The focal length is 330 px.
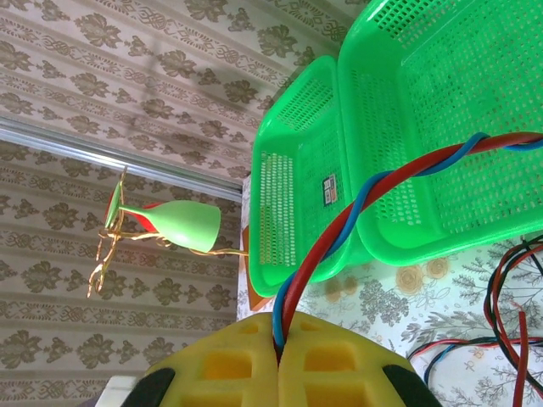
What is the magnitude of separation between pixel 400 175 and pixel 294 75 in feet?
2.001

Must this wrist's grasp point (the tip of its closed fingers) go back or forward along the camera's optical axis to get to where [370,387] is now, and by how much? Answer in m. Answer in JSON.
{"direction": "back", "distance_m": 0.035}

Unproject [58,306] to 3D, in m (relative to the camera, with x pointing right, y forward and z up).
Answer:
(-0.457, 0.694, -0.219)

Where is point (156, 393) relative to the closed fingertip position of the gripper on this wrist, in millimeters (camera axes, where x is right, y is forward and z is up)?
(-21, -37, 3)

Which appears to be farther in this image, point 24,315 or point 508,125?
point 24,315

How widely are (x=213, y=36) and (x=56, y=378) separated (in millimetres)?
719

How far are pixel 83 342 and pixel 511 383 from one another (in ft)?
2.446

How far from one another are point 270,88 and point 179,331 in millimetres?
604

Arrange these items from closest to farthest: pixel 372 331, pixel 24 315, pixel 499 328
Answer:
pixel 499 328 → pixel 372 331 → pixel 24 315

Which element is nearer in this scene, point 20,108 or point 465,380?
point 465,380

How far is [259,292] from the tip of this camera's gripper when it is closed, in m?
0.466

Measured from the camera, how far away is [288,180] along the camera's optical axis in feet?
2.274

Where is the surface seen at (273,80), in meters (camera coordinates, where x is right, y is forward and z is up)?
(-0.001, 0.659, 0.245)

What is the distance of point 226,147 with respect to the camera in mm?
860

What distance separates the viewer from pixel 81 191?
805mm

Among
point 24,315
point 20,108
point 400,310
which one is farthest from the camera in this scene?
point 20,108

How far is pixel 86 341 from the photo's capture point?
2.285 feet

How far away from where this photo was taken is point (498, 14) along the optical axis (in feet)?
1.291

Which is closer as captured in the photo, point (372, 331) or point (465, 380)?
point (465, 380)

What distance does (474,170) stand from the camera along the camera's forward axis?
0.377 m

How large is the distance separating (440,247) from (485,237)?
0.039 m

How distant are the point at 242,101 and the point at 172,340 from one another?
579 mm

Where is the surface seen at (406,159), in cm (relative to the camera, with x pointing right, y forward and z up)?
(18.0, 44.7, 5.9)

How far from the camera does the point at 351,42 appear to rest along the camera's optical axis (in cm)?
49.2

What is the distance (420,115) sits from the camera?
18.26 inches

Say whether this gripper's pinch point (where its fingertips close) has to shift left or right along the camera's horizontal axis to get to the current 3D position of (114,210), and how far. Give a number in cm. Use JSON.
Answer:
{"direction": "left", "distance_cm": 24.0}

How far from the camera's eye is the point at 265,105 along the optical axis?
72.4 cm
